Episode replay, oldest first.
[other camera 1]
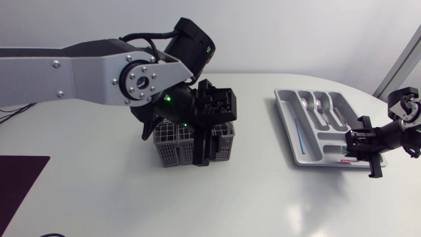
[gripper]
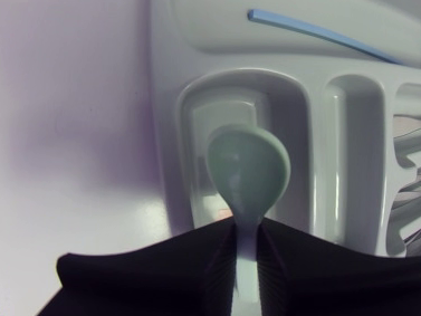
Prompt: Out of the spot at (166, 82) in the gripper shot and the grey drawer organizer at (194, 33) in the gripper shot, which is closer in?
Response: spot at (166, 82) in the gripper shot

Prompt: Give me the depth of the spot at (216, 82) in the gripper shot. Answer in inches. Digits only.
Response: 4.3

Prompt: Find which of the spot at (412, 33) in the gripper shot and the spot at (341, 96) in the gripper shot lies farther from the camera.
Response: spot at (412, 33) in the gripper shot

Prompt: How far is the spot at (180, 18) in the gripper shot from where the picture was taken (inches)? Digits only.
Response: 4.9

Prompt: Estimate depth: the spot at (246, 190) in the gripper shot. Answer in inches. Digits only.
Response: 3.8

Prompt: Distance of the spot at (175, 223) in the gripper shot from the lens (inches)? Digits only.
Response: 4.4

